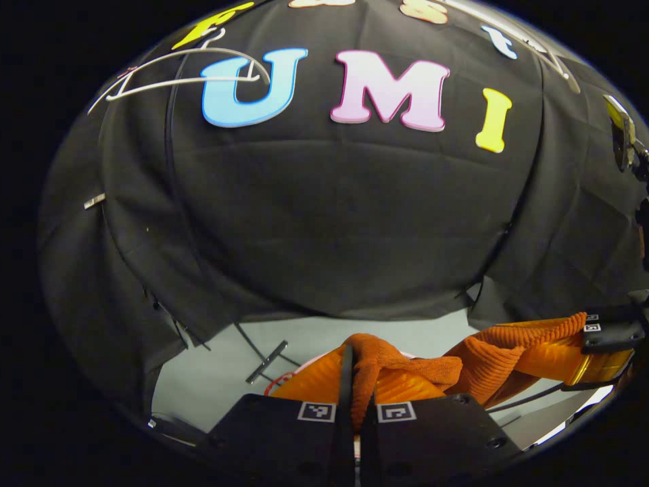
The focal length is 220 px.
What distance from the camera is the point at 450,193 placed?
616 mm

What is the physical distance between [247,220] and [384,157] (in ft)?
1.518

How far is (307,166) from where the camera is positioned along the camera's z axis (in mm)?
561

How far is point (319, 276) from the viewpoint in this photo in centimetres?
81.3

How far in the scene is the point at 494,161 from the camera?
538 millimetres

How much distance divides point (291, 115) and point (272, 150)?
0.398ft

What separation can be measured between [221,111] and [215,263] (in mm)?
612

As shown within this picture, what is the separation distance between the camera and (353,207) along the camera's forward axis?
64.3 centimetres

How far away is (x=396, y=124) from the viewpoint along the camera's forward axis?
49.0cm

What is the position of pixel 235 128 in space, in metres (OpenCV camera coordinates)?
(-0.260, -0.355, 0.483)

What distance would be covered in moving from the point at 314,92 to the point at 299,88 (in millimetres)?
45

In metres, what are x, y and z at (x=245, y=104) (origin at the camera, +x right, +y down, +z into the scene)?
(-0.234, -0.423, 0.443)

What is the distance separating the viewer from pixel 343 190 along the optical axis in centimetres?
60.9

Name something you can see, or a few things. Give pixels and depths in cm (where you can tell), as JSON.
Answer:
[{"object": "white hangers", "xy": [182, 70]}, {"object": "orange ribbed garment", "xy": [398, 369], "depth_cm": 8.9}, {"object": "black cloth wall", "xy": [345, 223], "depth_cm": 67.6}]

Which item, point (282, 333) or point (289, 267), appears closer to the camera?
point (289, 267)

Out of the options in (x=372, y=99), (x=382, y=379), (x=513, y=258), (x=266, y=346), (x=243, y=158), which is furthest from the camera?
(x=266, y=346)

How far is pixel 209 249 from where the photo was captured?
2.388 ft

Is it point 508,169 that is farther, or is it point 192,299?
point 192,299
